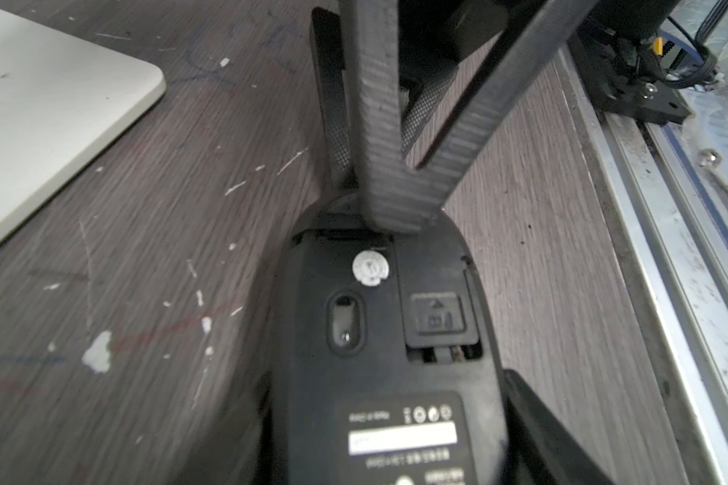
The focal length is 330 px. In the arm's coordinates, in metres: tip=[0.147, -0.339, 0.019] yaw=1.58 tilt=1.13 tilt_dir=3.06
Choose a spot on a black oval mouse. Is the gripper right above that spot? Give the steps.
Black oval mouse: at (377, 329)
Spot straight below the gripper: (383, 390)
Offset right in the image: about -0.006 m
Offset up in the image: about 0.007 m
Image right, in the arm's axes = (cos(yaw), sin(yaw)) = (cos(1.58), sin(1.58)) = (-0.009, 1.000)
Image up, in the arm's axes = (-sin(yaw), cos(yaw)) = (-1.000, -0.009)
Move = offset right * image right + offset up * image up = -0.006 * (-0.009, 1.000) + 0.007 * (-1.000, -0.009) = (-0.007, -0.006) m
Target = tip + move = (0.147, -0.339) + (-0.007, -0.006) = (0.140, -0.345) m
Length of the move = sqrt((-0.007)^2 + (-0.006)^2) = 0.009 m
Lined up (within 0.02 m)? 0.009 < 0.02, so yes
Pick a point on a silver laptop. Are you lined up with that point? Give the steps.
Silver laptop: at (5, 99)
Spot straight below the gripper: (383, 390)
Offset right in the image: about -0.151 m
Offset up in the image: about 0.090 m
Image right, in the arm's axes = (cos(yaw), sin(yaw)) = (cos(1.58), sin(1.58)) = (-0.009, 1.000)
Image up, in the arm's axes = (-sin(yaw), cos(yaw)) = (-1.000, -0.009)
Move = offset right * image right + offset up * image up = -0.151 * (-0.009, 1.000) + 0.090 * (-1.000, -0.009) = (-0.089, -0.152) m
Target = tip + move = (0.147, -0.339) + (-0.089, -0.152) = (0.058, -0.491) m
Length of the move = sqrt((-0.089)^2 + (-0.152)^2) = 0.176 m
Lined up (within 0.02 m)? 0.176 >= 0.02, so no
